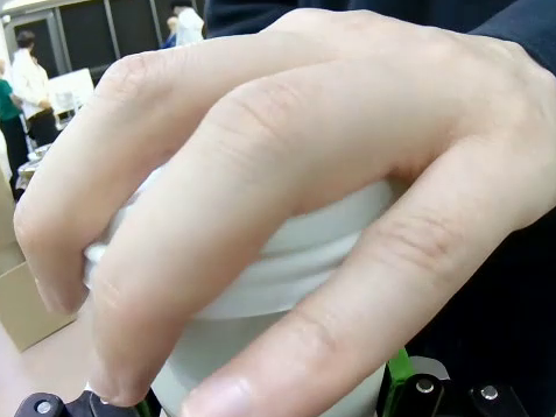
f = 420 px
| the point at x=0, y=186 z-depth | 437 millimeters |
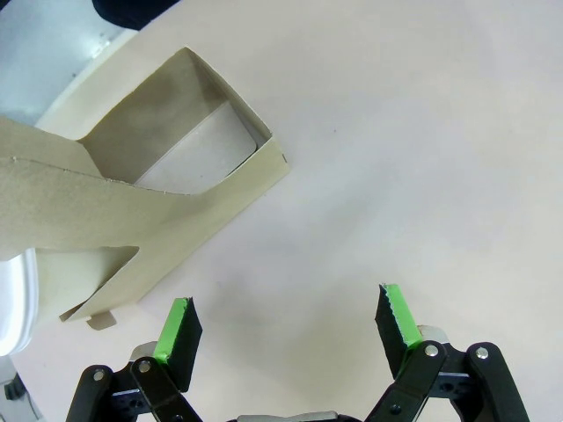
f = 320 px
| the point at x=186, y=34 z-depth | 274 millimeters |
